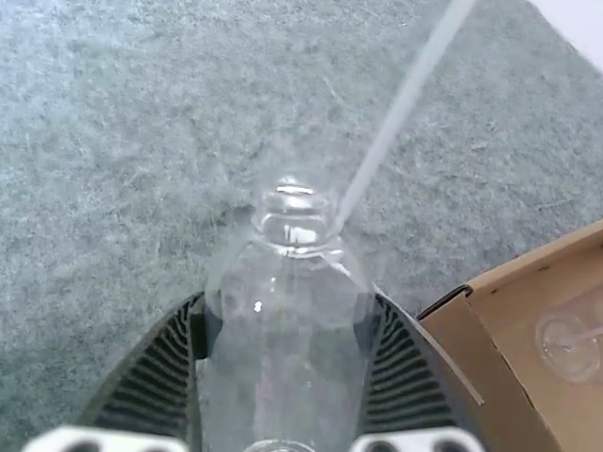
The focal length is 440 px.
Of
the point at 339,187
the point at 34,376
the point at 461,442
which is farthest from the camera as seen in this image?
the point at 339,187

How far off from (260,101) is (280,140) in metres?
0.032

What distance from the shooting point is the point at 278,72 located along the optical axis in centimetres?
29.4

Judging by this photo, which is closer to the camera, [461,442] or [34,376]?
[461,442]

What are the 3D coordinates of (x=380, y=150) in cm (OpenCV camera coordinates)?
(5.1, -4.9, 28.0)

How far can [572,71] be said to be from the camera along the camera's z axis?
13.93 inches

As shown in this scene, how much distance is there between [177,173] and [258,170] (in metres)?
0.046

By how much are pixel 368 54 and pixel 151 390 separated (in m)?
0.289

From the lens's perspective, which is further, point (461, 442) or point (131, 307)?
point (131, 307)

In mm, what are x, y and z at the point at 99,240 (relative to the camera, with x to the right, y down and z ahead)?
(-102, 7, 221)

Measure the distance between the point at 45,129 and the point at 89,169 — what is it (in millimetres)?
36

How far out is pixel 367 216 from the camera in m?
0.255

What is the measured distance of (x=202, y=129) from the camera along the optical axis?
26.1 centimetres

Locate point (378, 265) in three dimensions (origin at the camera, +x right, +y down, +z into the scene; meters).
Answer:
(0.043, 0.022, 0.242)

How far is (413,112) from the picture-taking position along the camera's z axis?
0.301 m

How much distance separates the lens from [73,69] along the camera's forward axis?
26.4 centimetres

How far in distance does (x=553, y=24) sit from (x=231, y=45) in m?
0.288

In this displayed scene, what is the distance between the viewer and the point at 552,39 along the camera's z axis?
369 mm

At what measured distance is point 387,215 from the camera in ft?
0.849

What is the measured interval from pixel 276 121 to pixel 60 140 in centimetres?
12.2

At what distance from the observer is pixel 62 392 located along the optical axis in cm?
18.7

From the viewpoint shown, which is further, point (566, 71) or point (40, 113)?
point (566, 71)

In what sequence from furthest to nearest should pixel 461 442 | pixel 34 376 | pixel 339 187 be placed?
pixel 339 187
pixel 34 376
pixel 461 442
